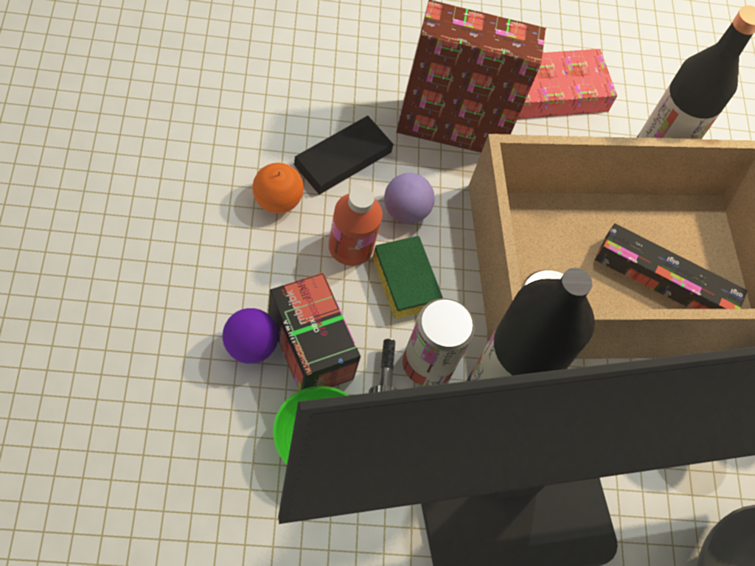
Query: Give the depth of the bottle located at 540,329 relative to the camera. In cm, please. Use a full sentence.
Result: The distance from the camera to the bottle located at 540,329 comes out to 97cm.
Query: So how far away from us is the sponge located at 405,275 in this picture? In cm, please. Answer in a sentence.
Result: In this image, the depth of the sponge located at 405,275 is roughly 123cm.
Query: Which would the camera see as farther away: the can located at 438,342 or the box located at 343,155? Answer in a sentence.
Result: Between the can located at 438,342 and the box located at 343,155, the object deeper in the scene is the box.
